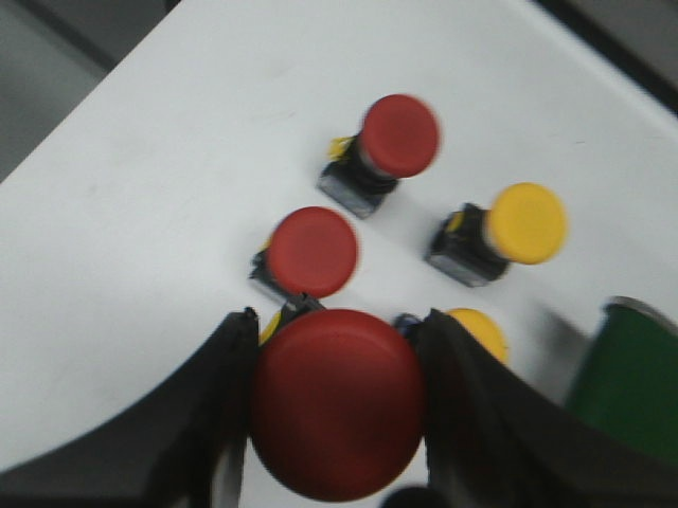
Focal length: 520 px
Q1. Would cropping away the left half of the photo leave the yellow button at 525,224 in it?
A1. yes

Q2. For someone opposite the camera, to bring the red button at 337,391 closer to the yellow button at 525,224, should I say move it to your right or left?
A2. left

